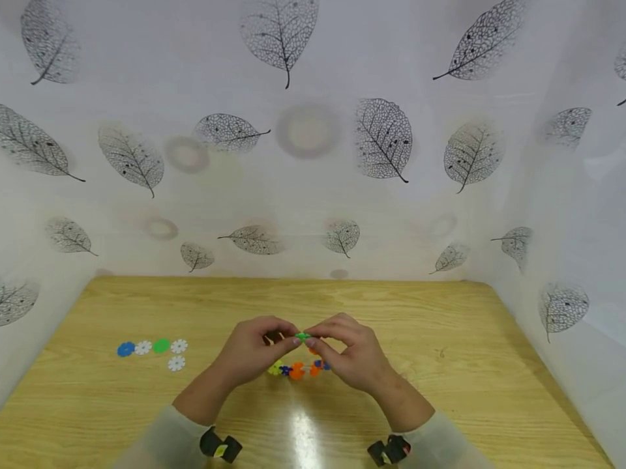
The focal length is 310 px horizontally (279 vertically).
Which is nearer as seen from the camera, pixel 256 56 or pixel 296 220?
pixel 256 56

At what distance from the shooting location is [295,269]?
2.425 feet

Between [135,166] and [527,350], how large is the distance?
2.806ft

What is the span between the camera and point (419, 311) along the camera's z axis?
71.4 centimetres

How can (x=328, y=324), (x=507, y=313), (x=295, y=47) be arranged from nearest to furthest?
(x=295, y=47), (x=328, y=324), (x=507, y=313)

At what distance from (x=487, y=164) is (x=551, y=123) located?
0.392 feet

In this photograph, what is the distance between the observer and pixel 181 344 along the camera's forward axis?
1.973 feet

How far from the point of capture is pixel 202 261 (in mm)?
708

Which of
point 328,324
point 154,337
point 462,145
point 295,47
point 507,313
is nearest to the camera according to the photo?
point 295,47

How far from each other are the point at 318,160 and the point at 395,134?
0.129 metres

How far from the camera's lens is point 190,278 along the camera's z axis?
2.406ft

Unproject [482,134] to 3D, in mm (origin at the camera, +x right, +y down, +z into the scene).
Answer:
(269, -178, 521)

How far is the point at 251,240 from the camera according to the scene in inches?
26.14

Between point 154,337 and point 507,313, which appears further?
point 507,313

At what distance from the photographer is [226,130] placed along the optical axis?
0.472 m

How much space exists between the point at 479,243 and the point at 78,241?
884mm

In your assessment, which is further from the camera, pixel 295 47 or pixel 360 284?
pixel 360 284

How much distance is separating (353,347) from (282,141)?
35.9 centimetres

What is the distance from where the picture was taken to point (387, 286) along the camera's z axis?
76.5cm

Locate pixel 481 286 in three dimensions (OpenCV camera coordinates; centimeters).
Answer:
(41.1, 14.3, 79.9)

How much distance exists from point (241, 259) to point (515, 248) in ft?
1.973

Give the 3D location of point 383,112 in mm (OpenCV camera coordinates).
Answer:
(104, -203, 475)

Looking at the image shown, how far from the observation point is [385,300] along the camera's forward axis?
2.401 ft
